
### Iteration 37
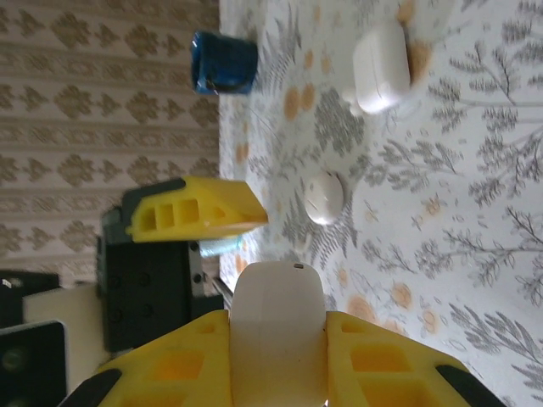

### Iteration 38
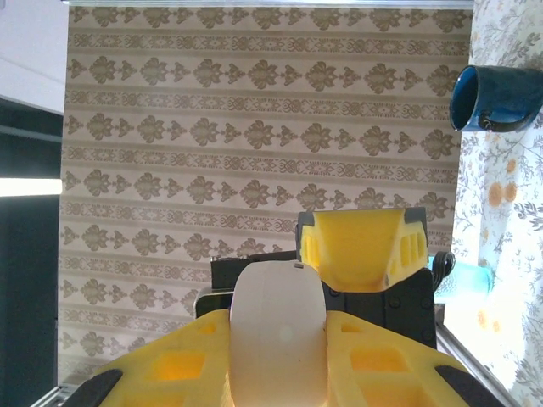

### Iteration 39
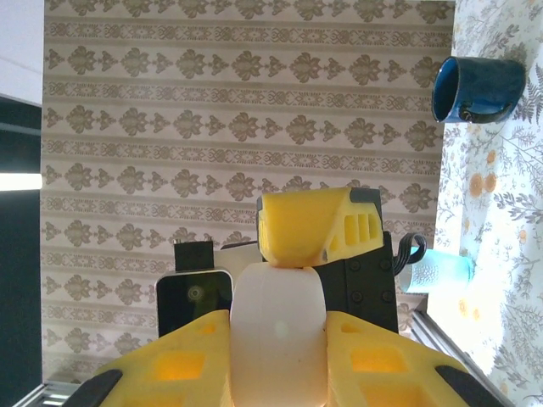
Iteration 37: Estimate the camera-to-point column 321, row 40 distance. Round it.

~33 cm

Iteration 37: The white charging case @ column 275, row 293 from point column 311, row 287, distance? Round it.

~1 cm

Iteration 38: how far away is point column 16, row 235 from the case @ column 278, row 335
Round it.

~300 cm

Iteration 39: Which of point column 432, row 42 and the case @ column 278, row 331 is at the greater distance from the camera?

point column 432, row 42

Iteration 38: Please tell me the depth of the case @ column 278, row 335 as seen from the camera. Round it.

~8 cm

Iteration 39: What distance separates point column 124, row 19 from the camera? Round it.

~78 cm

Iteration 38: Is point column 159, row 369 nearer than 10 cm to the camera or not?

yes

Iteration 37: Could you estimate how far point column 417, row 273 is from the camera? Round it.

~22 cm

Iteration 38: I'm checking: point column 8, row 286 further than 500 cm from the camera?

no

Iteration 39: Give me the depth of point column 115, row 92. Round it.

~80 cm

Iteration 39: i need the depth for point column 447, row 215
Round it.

~63 cm

